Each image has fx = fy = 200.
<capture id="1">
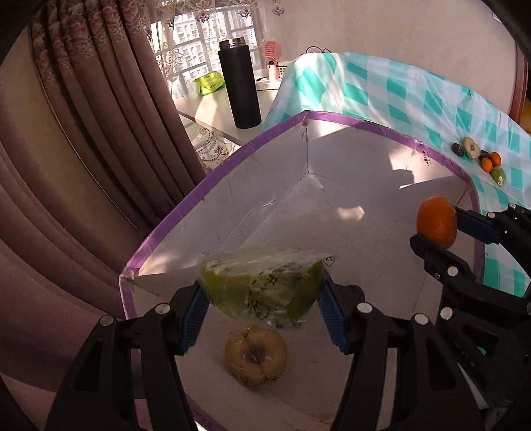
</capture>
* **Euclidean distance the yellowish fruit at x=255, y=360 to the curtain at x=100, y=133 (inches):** 27.3
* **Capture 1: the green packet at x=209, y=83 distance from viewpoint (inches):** 28.4
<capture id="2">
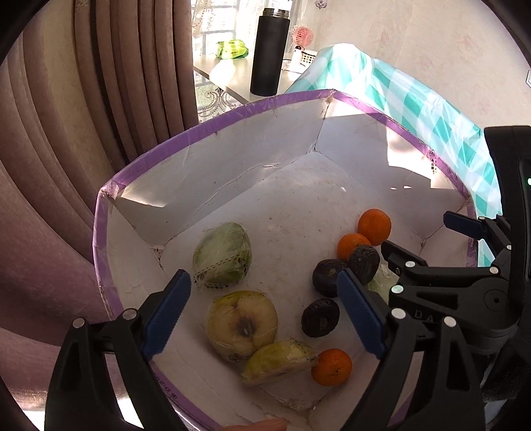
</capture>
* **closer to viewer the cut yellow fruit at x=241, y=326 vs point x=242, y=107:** cut yellow fruit at x=241, y=326
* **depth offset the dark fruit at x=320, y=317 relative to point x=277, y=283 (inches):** -1.7
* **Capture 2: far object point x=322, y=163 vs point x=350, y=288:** point x=322, y=163
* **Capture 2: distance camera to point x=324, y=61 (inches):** 9.3
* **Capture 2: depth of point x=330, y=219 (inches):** 10.1
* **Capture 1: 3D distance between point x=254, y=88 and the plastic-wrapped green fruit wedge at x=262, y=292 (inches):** 17.3
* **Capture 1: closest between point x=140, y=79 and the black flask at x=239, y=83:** black flask at x=239, y=83
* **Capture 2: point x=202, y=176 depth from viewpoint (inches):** 7.9
